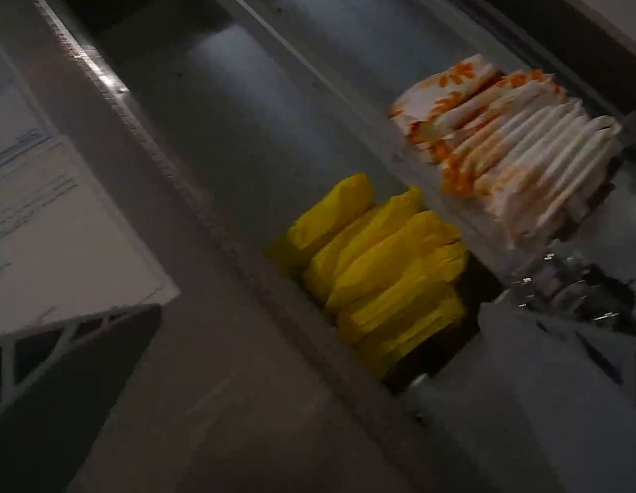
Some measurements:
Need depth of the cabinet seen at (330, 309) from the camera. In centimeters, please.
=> It's roughly 27.8 centimeters from the lens.
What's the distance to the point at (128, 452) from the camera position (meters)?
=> About 0.241 meters from the camera.
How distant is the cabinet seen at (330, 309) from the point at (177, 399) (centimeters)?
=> 9.3 centimeters
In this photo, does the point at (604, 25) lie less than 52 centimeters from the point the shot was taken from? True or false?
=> True.
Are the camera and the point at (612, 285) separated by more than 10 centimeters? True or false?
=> True.
